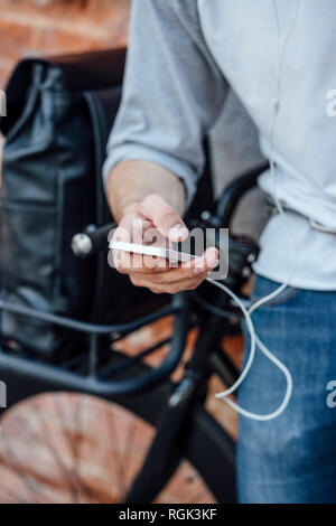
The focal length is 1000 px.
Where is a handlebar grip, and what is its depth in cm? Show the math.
Pixel: (92, 241)
Opposite edges: (73, 252), (115, 226)
Size in the image = sqrt((115 - 73)**2 + (252 - 226)**2) = 49 px
True size ~ 6.8 cm
Distance = focal length * true size / size in the image = 1000 * 6.8 / 49 = 138.8 cm
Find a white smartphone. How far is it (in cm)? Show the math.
Pixel: (151, 251)
Opposite edges: (109, 243), (194, 257)
Size in the image = sqrt((194 - 109)**2 + (257 - 243)**2) = 86 px
True size ~ 10.1 cm
Distance = focal length * true size / size in the image = 1000 * 10.1 / 86 = 117.4 cm
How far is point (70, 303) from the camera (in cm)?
169.2
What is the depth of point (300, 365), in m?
1.464
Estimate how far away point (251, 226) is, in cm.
198.4
